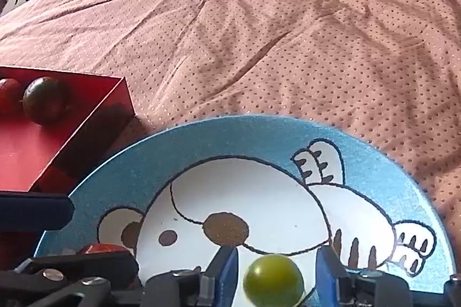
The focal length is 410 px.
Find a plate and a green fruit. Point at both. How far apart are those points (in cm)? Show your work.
Plate: at (261, 185), depth: about 23.9 cm
Green fruit: at (273, 284), depth: about 13.8 cm
Gap in the image plane: about 2.9 cm
Depth gap = 23.9 - 13.8 = 10.1 cm
Straight-line distance = sqrt(gap in the image plane^2 + depth gap^2) = sqrt(2.9^2 + 10.1^2) = 10.5 cm
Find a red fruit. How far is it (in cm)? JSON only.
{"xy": [9, 89], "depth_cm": 28.7}
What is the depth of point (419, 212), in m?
0.192
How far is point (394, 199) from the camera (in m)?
0.206
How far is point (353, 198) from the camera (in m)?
0.222
